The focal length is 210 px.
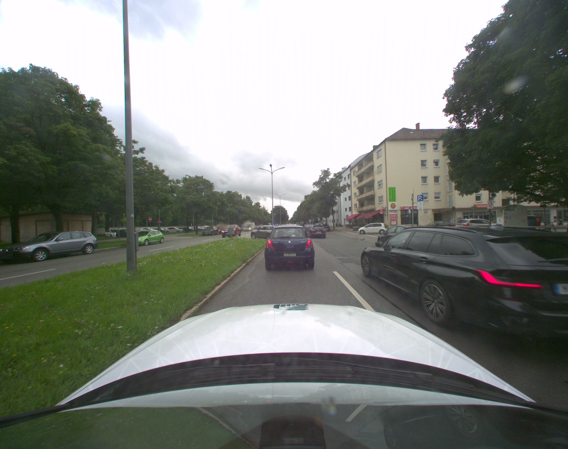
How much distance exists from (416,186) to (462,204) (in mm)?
7088

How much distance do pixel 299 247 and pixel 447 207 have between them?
38.7m

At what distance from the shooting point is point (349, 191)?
56.0 metres

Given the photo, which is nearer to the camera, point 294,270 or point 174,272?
point 174,272

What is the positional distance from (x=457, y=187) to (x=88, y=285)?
83.4 feet

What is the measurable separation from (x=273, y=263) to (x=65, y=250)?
14591mm

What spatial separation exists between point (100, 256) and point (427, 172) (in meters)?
42.4

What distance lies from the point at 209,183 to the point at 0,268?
103 ft

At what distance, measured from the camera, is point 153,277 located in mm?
5165

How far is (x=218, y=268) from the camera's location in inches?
236

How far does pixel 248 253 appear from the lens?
9300mm

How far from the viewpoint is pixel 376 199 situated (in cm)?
3993

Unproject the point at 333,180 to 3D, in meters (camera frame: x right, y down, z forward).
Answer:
(8.73, -8.05, 40.59)

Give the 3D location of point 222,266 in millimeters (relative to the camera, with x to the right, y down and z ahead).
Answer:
(-1939, 1270, 6334)

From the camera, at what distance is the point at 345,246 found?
539 inches

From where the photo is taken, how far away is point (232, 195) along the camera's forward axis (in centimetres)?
5766

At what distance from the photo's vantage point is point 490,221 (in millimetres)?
21325

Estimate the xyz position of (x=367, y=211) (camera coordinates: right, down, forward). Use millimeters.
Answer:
(16655, -2517, 44728)

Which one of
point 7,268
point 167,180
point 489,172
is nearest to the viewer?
point 7,268

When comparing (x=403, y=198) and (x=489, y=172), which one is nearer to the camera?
(x=489, y=172)

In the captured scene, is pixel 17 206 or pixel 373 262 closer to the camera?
pixel 373 262

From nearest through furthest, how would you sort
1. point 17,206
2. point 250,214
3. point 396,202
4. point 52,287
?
point 52,287, point 17,206, point 396,202, point 250,214

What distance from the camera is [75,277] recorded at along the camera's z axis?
581 cm
